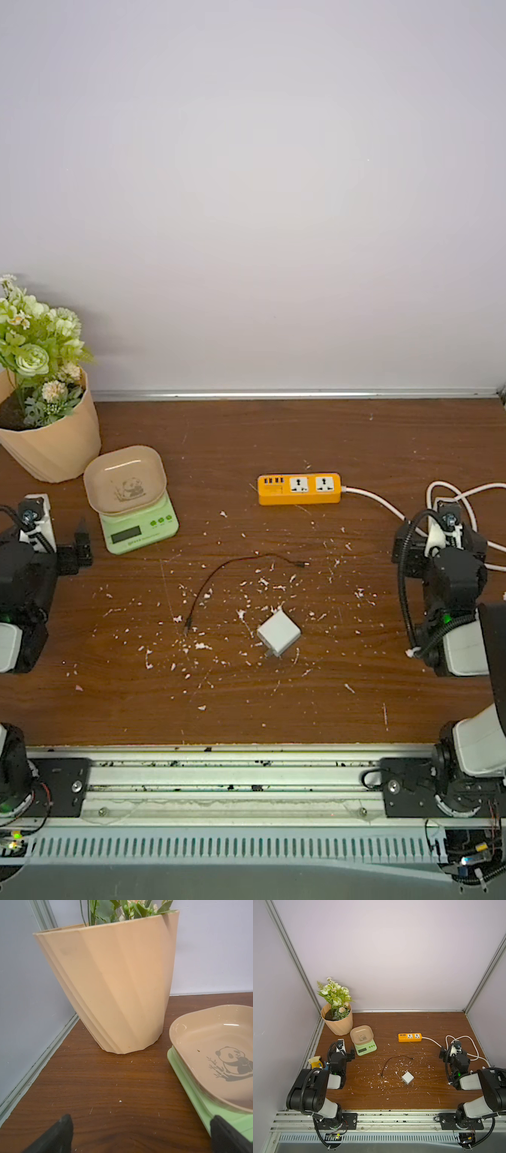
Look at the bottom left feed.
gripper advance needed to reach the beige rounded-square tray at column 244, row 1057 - 3.6 in
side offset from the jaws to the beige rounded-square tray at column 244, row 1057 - 5.4 in right
